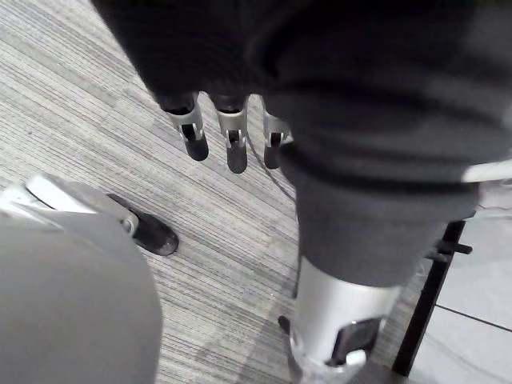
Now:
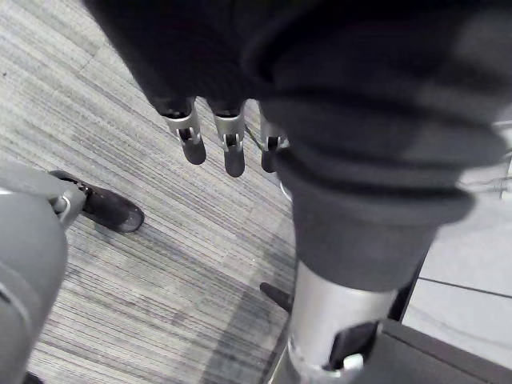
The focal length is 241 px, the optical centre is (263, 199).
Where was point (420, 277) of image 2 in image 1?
[437, 304]
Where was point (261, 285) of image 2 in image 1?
[279, 318]
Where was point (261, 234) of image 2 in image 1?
[278, 268]
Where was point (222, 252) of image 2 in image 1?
[241, 288]
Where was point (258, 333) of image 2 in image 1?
[277, 365]
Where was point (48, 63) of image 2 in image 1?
[70, 118]
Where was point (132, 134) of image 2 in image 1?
[153, 181]
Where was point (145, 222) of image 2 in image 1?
[168, 264]
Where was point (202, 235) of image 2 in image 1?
[222, 273]
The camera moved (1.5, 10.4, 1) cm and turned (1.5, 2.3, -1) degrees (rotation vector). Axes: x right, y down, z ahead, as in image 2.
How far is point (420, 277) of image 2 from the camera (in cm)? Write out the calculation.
In image 1: (437, 304)
Lens distortion: small
With the camera's turn undone = (437, 304) rotated by (-1.5, -2.3, 1) degrees = (423, 311)
Disparity in y = 311 - 277 = 34 px
Pixels from centre = 311 - 199 = 112 px
Depth = (focal length · move down - pixels from centre · move ahead) / disparity = (241 · 10.4 - 112 · 1) / 34 = (2506.4 - 112) / 34 = 2394.4 / 34 = 70.4 cm
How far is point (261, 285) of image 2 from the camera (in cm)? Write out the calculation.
In image 1: (279, 318)
Lens distortion: small
With the camera's turn undone = (279, 318) rotated by (-1.5, -2.3, 1) degrees = (267, 326)
Disparity in y = 326 - 285 = 41 px
Pixels from centre = 326 - 199 = 127 px
Depth = (focal length · move down - pixels from centre · move ahead) / disparity = (241 · 10.4 - 127 · 1) / 41 = (2506.4 - 127) / 41 = 2379.4 / 41 = 58.0 cm
